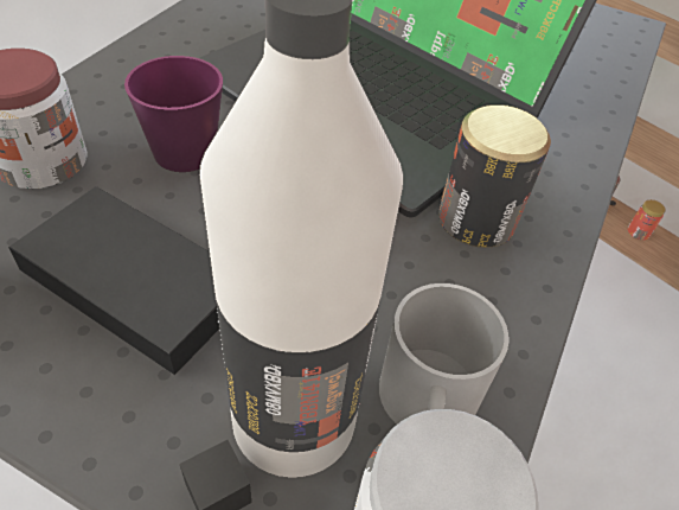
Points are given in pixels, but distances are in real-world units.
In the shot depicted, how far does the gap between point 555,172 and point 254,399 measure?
17.37 inches

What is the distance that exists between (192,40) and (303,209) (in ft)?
2.01

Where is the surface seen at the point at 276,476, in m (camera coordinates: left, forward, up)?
(0.042, 0.410, -0.148)

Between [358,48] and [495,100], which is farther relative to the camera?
[358,48]

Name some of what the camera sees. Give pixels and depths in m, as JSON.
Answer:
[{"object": "jar", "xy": [24, 118], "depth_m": 0.509}, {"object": "bottle", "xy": [300, 233], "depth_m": 0.234}, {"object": "can", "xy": [492, 174], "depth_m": 0.494}, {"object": "laptop", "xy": [448, 48], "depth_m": 0.727}]

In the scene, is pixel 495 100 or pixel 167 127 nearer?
pixel 167 127

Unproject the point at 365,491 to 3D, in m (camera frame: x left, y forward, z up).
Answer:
(-0.013, 0.302, -0.117)

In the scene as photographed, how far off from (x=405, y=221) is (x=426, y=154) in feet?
0.30

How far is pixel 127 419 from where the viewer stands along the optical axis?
429 millimetres

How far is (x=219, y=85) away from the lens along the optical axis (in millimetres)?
558

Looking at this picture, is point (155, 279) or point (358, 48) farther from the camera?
point (358, 48)

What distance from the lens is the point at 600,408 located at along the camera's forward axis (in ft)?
4.64

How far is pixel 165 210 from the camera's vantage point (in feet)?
1.85

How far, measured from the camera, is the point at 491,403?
457 mm

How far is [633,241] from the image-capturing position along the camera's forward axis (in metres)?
1.77

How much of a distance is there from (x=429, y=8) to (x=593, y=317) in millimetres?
1121

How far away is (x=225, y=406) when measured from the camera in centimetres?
44.0

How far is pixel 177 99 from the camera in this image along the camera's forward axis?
0.61m
